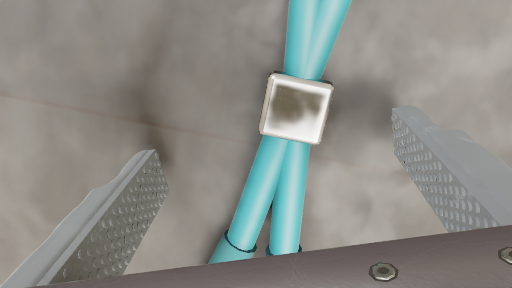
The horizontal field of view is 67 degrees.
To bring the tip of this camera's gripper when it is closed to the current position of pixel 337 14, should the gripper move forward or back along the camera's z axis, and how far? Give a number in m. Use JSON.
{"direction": "back", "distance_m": 0.024}

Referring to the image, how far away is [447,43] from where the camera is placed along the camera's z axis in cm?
17.8

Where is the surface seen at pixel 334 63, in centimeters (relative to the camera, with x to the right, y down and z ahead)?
(3.7, -3.8, 18.4)

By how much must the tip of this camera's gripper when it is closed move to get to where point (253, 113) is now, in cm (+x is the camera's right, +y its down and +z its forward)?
(-1.0, -1.9, 1.0)

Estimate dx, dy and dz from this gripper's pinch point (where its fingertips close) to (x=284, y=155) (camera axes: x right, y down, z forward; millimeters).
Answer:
(5, 2, 0)

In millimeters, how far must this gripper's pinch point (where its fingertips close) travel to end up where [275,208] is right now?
32

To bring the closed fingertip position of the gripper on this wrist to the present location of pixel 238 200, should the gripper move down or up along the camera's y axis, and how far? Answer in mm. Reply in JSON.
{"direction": "down", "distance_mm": 27}

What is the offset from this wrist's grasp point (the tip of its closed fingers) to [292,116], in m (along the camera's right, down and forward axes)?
(0.008, -0.016, -0.011)

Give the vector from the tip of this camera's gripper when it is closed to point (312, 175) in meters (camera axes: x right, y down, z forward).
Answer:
(0.021, 0.013, 0.021)

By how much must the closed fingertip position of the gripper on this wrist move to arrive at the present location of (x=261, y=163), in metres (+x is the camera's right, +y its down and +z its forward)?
(-0.006, 0.006, 0.002)

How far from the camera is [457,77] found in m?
0.183

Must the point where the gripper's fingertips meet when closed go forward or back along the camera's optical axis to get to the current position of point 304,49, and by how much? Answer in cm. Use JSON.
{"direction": "back", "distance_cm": 1.9}

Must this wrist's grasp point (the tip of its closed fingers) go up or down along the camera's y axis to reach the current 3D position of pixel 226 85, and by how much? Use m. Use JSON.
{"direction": "up", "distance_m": 0.033}

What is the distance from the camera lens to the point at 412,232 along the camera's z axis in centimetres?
21.5

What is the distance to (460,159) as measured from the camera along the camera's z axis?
116mm

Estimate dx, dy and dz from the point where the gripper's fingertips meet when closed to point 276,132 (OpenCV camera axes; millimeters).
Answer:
(1, -9, -7)

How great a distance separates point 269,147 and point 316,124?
25 millimetres

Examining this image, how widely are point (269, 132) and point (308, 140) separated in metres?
0.018

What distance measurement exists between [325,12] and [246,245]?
121mm

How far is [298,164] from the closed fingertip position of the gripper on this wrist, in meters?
0.013
